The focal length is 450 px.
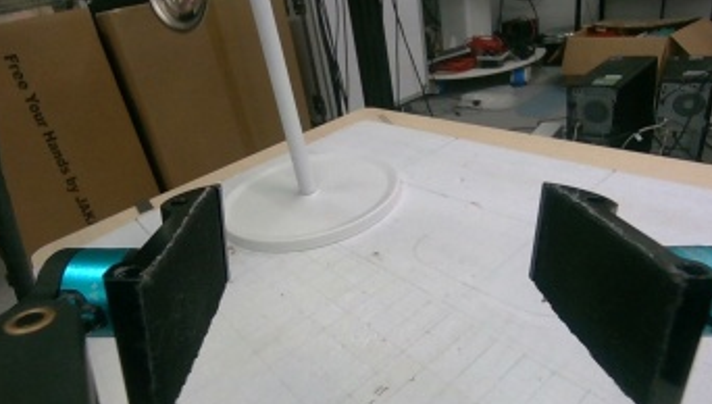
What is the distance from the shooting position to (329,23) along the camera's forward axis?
1.510m

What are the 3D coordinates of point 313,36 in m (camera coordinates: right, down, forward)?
(-0.219, -0.845, 2.286)

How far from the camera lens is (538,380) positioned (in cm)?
27.1

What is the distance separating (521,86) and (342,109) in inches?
75.11

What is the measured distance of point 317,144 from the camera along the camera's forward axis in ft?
2.253

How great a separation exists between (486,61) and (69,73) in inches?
96.66

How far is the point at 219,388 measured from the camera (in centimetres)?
30.2

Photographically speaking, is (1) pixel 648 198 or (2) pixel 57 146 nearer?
(1) pixel 648 198

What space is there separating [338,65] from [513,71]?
6.227ft

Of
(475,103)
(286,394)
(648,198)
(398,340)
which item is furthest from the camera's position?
(475,103)

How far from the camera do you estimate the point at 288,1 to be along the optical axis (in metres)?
2.341

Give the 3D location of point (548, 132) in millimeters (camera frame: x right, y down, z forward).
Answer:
(909, -331, 2182)

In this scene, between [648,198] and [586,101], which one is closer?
[648,198]

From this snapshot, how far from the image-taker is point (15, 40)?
1386mm

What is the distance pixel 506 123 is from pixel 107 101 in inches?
75.56

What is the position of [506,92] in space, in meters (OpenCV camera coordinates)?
(0.957, -0.697, 2.917)

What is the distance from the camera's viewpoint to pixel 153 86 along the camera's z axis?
170.4cm

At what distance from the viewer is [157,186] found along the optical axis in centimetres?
184.1

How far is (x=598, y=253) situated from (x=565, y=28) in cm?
379.8

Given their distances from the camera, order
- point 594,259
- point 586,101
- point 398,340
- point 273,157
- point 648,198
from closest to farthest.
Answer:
point 594,259
point 398,340
point 648,198
point 273,157
point 586,101

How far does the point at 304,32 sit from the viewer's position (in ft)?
7.533

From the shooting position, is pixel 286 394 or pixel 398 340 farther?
pixel 398 340

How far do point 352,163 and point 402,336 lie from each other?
29.1cm
